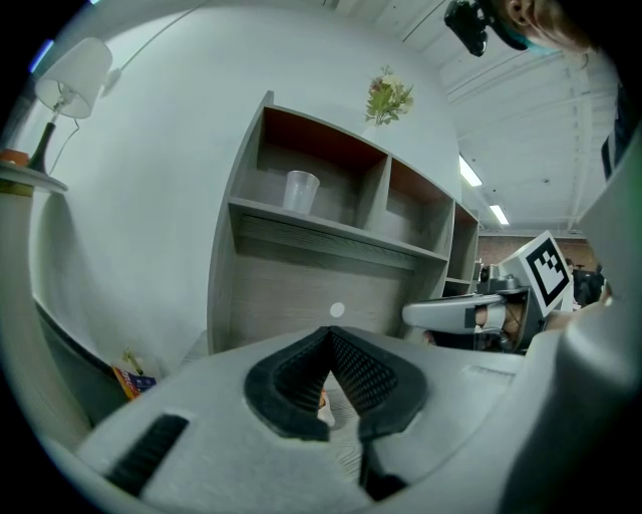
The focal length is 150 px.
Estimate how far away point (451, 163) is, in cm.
59.7
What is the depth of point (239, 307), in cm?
35.8
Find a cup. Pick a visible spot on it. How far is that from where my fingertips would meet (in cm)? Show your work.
Where the fingertips would meet: at (333, 325), depth ≈ 11.0 cm
Cup: at (299, 190), depth ≈ 26.2 cm
Ahead = object depth − fingertip depth = 26.2 − 11.0 = 15.2 cm
Right of the fingertips ≈ -5.2 cm
Down from the fingertips ≈ -17.4 cm
Distance = √(ahead² + right² + down²) = √(15.2² + (-5.2)² + (-17.4)²) = 23.7 cm
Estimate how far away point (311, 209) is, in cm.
39.8
